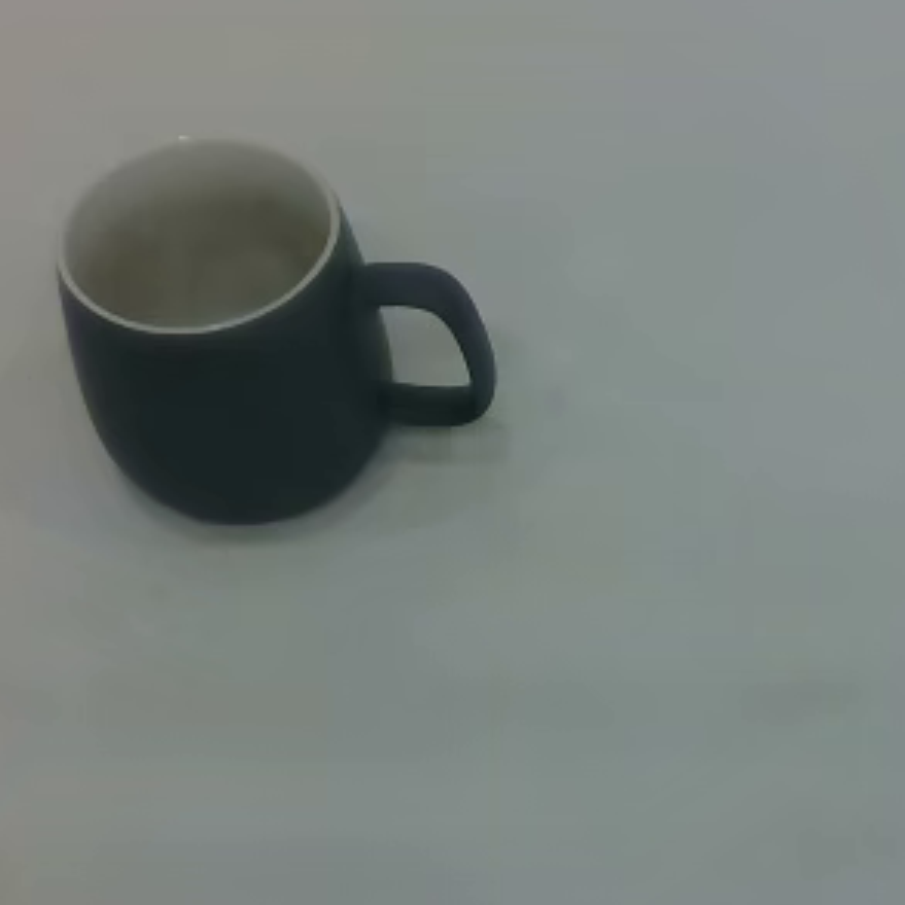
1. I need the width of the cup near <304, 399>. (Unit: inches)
3.7
